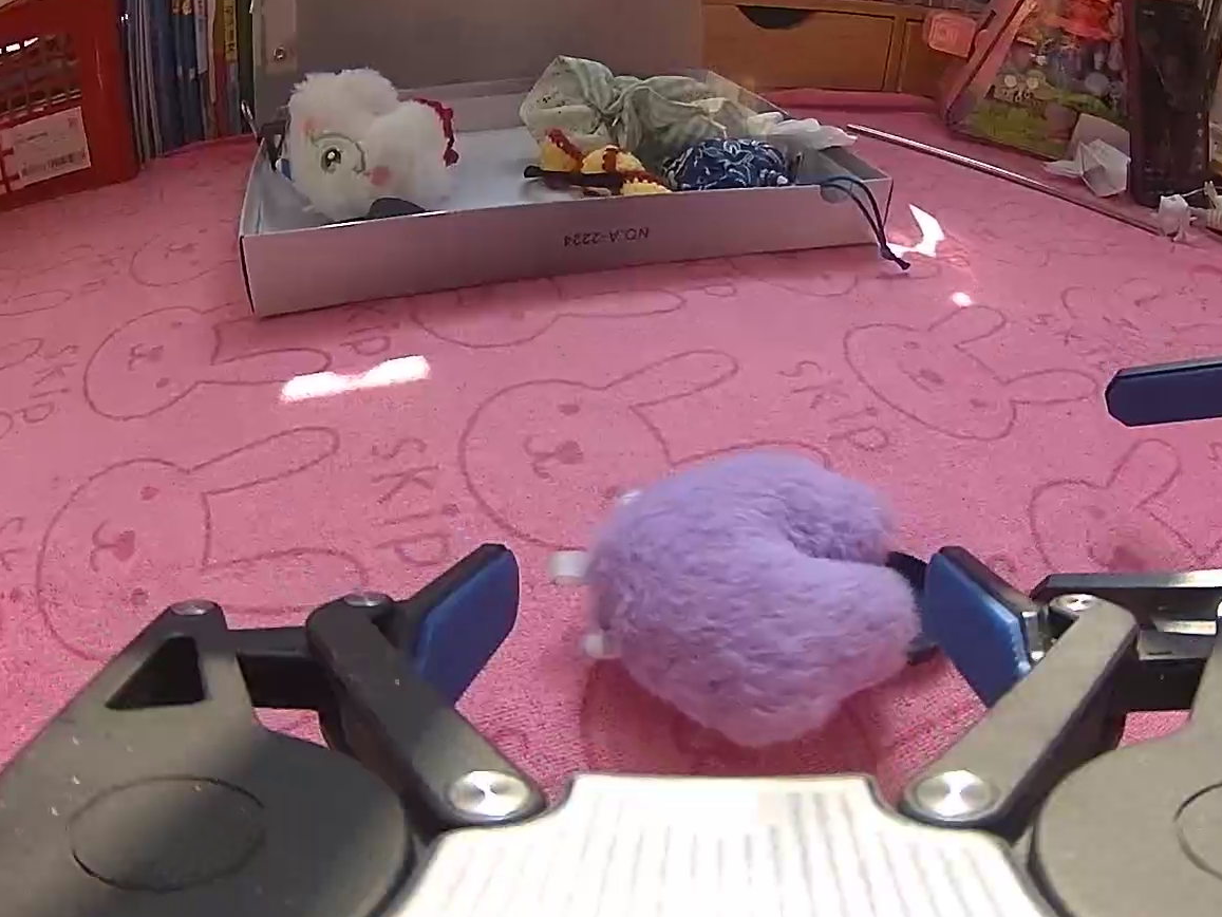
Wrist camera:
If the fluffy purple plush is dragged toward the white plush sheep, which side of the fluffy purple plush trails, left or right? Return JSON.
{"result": "right"}
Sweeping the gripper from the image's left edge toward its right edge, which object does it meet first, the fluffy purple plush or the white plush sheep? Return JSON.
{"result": "the white plush sheep"}
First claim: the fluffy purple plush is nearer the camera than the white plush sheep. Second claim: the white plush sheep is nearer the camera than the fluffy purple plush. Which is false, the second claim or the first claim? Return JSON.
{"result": "the second claim"}
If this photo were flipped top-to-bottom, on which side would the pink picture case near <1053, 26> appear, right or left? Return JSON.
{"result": "right"}
